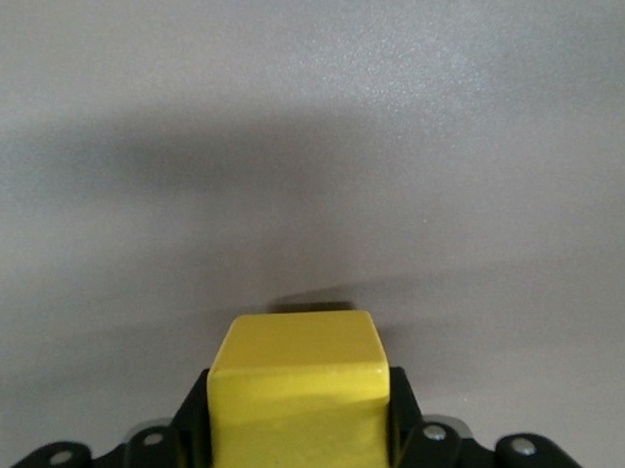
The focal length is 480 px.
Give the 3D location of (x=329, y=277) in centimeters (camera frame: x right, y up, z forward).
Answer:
(0.7, -1.7, 18.4)

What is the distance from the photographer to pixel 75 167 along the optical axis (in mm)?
174

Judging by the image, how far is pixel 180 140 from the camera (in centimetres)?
17.1

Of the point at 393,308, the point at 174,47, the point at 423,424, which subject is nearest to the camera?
the point at 423,424

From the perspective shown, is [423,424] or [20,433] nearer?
[423,424]

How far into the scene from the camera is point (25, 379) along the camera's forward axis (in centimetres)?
19.3

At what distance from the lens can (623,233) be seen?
179 millimetres

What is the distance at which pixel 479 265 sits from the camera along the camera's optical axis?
182 mm

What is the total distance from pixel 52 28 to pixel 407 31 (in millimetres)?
122

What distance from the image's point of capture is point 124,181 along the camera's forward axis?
0.175m

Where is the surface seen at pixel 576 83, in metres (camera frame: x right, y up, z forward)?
(0.097, 0.055, 0.166)

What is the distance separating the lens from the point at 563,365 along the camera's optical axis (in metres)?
0.193

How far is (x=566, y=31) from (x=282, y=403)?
158mm

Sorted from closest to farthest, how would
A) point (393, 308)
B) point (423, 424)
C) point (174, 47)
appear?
point (423, 424) < point (174, 47) < point (393, 308)

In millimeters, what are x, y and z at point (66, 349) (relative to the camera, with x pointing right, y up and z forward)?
(-96, -45, 190)

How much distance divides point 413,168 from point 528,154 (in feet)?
0.144

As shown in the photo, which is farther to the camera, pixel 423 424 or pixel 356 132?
pixel 356 132

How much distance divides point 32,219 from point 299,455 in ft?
0.418

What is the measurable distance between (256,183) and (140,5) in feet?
0.236

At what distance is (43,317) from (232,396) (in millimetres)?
98

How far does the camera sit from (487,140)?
171 mm

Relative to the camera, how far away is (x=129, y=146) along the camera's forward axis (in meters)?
0.172

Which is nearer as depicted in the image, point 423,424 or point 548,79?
point 423,424
